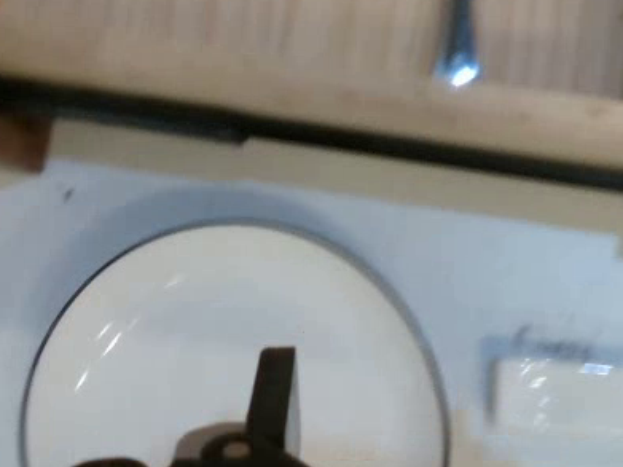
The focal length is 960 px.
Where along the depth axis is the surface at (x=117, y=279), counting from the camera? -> 42.6 cm
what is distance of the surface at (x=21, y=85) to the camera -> 38.3 cm
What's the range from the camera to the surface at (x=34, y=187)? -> 46.5 cm
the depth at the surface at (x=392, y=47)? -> 42.7 cm
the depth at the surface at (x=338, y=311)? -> 43.1 cm
